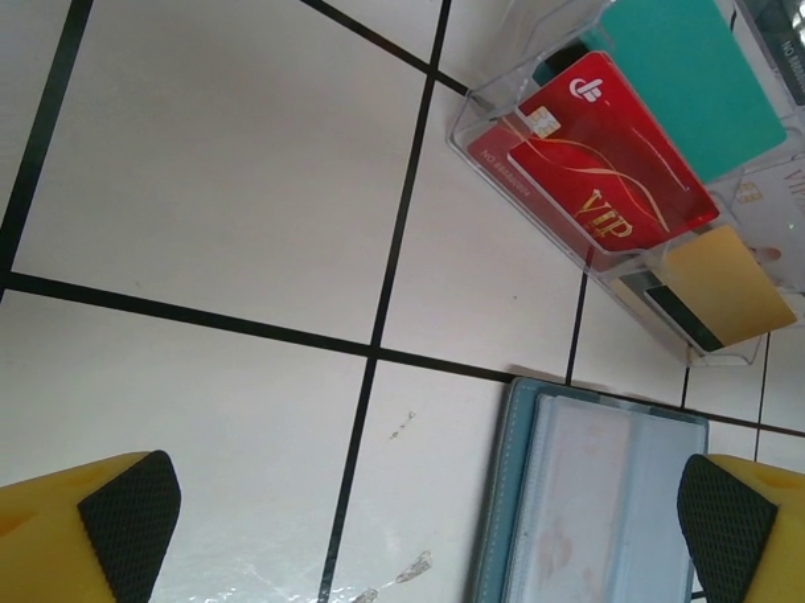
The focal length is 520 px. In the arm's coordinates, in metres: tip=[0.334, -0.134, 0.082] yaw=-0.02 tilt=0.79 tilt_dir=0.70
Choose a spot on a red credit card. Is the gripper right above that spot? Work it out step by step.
Red credit card: at (598, 152)
Going straight down, the gripper lands at: (275, 411)
Offset right in the image: about 0.102 m
Offset up in the image: about 0.085 m
Image right, in the arm's axes = (cos(yaw), sin(yaw)) = (cos(-0.02), sin(-0.02)) = (1.000, -0.020)
Image up, in the arm's axes = (-sin(yaw), cos(yaw)) = (0.020, 1.000)
Move = offset right * image right + offset up * image up = 0.102 * (1.000, -0.020) + 0.085 * (0.020, 1.000) = (0.104, 0.083) m
Target = tip + move = (0.334, -0.134) + (0.104, 0.083) = (0.438, -0.051) m
Distance to move = sqrt(0.104^2 + 0.083^2) = 0.133 m
Lined up (within 0.02 m)? 0.133 >= 0.02, so no
